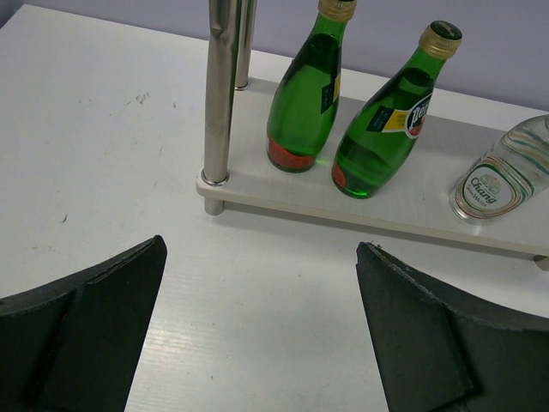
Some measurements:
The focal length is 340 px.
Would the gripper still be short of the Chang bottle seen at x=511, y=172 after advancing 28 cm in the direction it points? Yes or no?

No

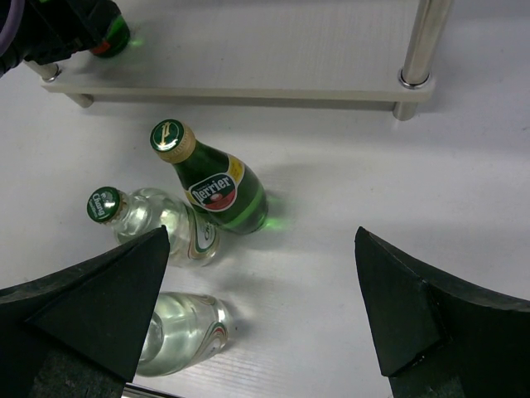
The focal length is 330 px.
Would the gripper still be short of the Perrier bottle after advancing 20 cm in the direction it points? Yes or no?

No

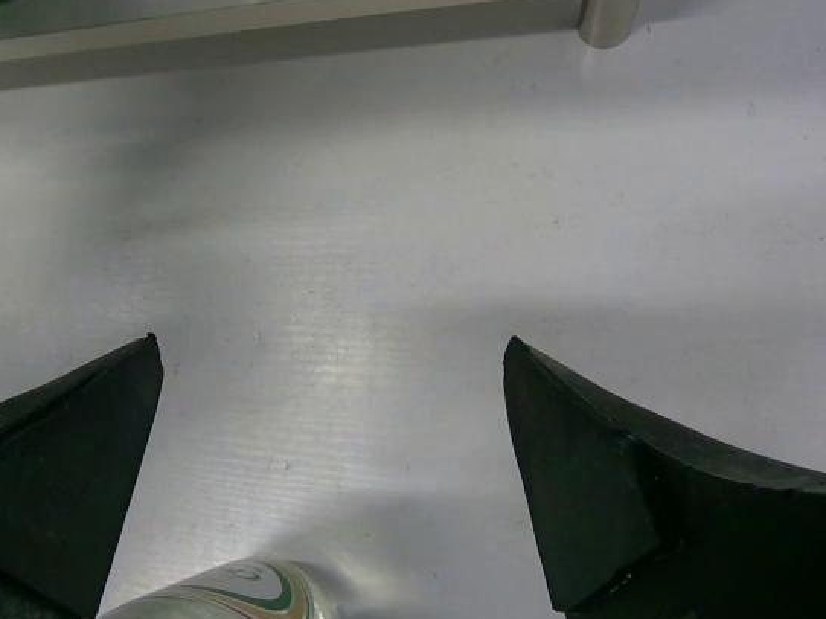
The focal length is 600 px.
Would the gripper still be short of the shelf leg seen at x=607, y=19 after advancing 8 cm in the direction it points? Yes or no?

Yes

